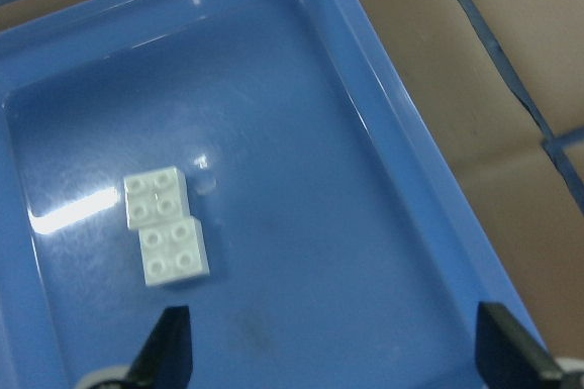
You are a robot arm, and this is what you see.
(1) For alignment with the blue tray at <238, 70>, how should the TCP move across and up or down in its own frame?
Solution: Left: 2.0 in, then up: 3.6 in.
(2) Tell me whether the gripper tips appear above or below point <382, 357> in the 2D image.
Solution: Above.
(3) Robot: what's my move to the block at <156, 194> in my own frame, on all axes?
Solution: Left: 3.7 in, then up: 0.7 in, then forward: 4.5 in.
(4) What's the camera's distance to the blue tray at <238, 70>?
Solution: Roughly 12.5 in.
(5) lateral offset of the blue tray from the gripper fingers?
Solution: Left: 2.0 in.
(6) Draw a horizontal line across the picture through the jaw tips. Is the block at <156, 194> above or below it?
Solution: Above.
